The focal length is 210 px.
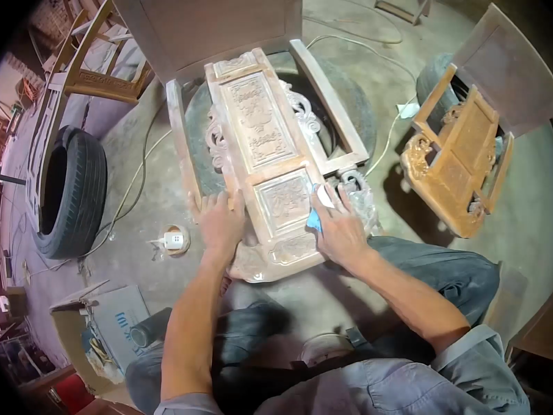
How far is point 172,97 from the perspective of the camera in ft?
1.559

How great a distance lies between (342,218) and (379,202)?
1.174 ft

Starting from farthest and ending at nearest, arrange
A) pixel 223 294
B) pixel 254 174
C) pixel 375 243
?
1. pixel 223 294
2. pixel 375 243
3. pixel 254 174

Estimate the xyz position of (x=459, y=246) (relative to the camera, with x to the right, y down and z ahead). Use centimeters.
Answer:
(67.7, 14.4, 56.5)

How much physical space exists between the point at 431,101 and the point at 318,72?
0.397 meters

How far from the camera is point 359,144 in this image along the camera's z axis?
0.454 meters

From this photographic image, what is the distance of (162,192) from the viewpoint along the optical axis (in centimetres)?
67.2

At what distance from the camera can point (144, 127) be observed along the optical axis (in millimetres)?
709

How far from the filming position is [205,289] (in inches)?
12.02

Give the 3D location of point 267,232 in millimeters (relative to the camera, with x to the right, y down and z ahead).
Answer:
(-19, 52, 435)

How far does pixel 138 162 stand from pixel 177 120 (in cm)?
36.1

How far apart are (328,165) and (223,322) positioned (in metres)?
0.425

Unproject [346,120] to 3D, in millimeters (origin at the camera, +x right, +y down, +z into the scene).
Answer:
(165, -210, 461)

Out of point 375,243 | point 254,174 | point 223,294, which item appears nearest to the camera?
point 254,174

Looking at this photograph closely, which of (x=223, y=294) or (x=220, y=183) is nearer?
(x=220, y=183)

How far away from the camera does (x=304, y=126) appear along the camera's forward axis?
463mm

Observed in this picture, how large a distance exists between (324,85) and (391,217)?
46.7 cm

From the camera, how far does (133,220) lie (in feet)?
2.132

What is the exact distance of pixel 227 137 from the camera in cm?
46.8

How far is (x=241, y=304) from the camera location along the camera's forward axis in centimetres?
54.6

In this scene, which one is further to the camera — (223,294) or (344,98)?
(223,294)

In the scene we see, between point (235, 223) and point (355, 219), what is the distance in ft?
0.760
